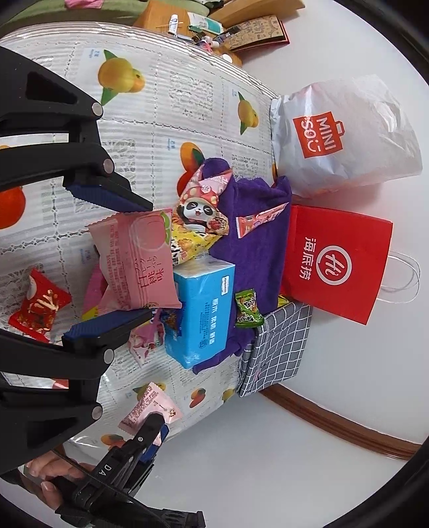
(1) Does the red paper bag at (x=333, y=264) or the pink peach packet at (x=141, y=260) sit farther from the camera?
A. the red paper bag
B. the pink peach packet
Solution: A
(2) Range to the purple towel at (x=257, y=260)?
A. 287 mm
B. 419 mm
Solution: B
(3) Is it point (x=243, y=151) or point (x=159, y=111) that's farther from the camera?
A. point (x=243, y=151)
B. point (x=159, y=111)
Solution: A
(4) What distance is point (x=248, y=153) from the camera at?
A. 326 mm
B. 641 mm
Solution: A
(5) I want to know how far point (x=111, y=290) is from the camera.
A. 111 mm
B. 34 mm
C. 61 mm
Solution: A
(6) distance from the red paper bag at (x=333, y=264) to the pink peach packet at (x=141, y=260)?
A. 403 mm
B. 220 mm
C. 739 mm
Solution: A
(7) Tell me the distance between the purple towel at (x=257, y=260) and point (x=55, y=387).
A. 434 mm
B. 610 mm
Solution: A
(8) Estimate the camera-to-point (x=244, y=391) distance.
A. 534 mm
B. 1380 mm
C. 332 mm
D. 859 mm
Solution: A
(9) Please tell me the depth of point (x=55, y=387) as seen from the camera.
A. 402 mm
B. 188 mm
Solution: B
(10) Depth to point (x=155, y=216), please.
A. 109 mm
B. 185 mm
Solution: A
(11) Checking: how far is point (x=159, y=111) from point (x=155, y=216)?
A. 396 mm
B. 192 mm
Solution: B
